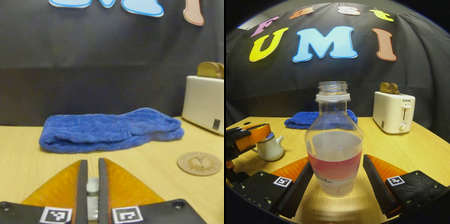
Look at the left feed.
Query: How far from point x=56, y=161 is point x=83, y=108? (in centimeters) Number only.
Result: 23.6
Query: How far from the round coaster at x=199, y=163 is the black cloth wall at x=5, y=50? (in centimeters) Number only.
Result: 57.8
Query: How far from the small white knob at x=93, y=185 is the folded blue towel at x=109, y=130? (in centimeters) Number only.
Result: 33.7
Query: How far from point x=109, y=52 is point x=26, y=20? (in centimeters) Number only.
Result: 27.5
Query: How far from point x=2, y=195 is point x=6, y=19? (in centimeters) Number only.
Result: 49.6
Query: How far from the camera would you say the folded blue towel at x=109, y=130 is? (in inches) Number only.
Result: 16.9
